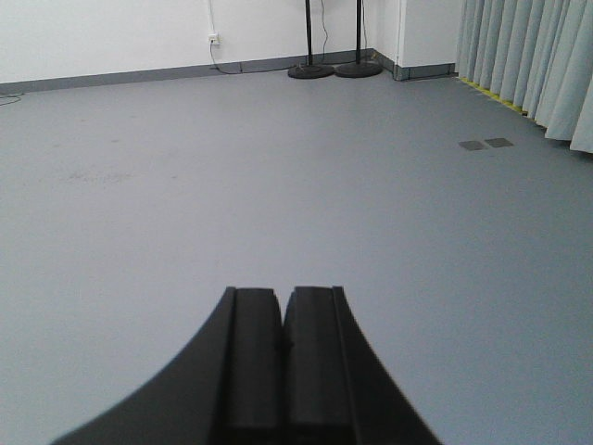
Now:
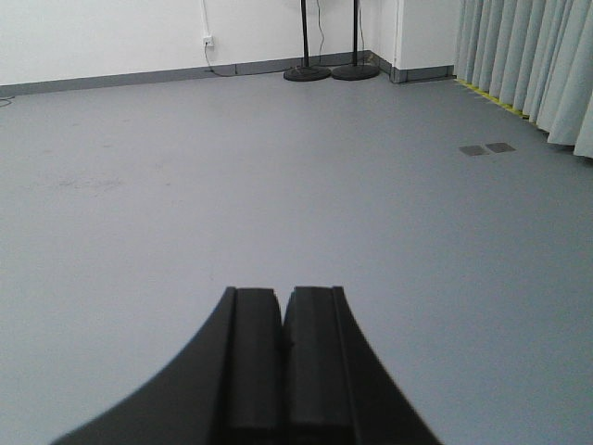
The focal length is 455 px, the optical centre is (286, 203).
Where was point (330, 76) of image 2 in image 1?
[333, 74]
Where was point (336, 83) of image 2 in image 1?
[339, 81]
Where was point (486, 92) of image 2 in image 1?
[487, 89]
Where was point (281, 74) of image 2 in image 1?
[285, 72]
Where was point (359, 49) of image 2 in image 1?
[363, 47]
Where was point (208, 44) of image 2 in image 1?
[213, 41]
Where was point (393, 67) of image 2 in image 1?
[395, 64]
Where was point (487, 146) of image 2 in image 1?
[486, 141]
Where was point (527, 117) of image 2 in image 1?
[526, 113]
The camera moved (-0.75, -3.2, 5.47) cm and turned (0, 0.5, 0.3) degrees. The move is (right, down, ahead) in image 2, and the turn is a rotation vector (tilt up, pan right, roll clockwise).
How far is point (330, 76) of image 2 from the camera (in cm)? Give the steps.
In image 1: (333, 74)
Lens distortion: small
Without the rotation = (333, 74) rotated by (0, -0.5, -0.3) degrees = (328, 74)
Disparity in x = 328 - 330 = -2 px, too small to triangulate
Depth by eye ~ 364.2 cm
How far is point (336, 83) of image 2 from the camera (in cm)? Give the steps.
In image 1: (339, 81)
Lens distortion: small
Without the rotation = (339, 81) rotated by (0, -0.5, -0.3) degrees = (334, 81)
Disparity in x = 334 - 336 = -2 px, too small to triangulate
Depth by eye ~ 344.6 cm
